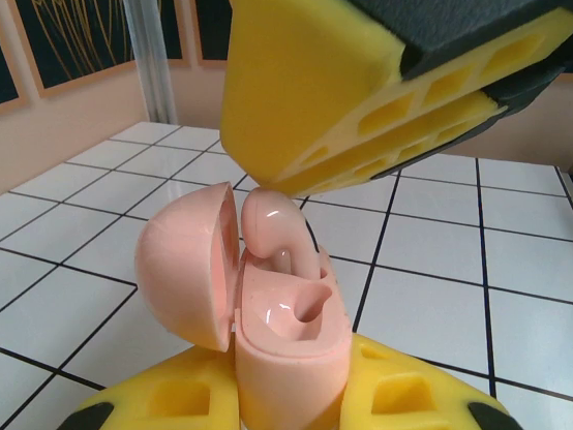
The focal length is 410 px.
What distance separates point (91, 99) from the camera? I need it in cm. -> Estimated at 66.6 cm.
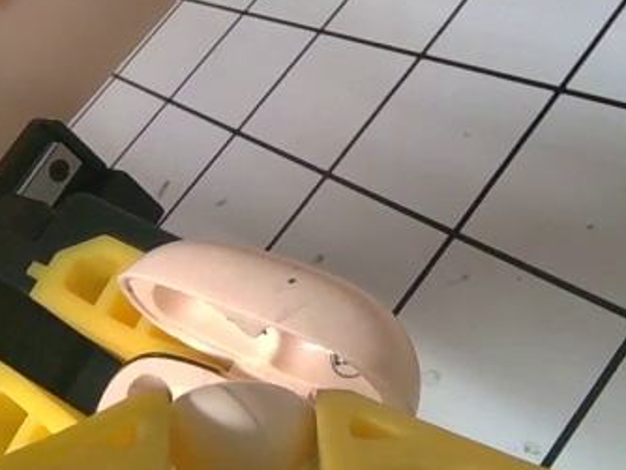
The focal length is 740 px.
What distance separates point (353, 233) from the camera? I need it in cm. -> Estimated at 43.0 cm.
